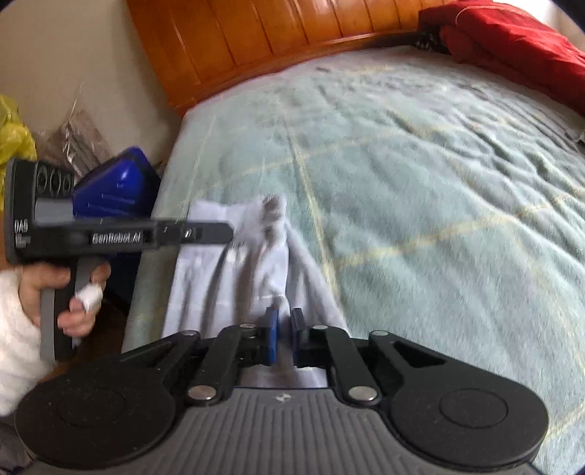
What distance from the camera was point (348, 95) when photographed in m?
0.400

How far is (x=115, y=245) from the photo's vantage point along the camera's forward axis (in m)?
0.151

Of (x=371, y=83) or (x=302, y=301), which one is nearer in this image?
(x=302, y=301)

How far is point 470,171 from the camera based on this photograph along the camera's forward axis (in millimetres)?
210

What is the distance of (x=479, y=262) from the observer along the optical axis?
151mm

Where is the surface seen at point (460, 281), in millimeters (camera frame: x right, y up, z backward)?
(114, -19, -149)

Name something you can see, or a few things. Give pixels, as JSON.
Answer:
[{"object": "fluffy white sleeve", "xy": [13, 339]}]

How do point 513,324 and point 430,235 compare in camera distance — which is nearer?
point 513,324

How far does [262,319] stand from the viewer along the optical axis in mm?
148

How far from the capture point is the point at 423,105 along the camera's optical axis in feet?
1.059

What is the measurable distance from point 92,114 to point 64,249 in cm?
101.6

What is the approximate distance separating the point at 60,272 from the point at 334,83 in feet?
1.817

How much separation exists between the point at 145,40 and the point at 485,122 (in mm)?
918

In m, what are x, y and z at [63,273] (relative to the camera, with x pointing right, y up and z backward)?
(-0.173, -0.017, -0.160)

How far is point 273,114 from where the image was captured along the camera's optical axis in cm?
41.9

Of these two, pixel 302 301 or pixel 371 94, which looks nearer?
pixel 302 301

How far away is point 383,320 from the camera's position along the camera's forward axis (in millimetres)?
150

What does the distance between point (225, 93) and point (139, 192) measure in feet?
1.238
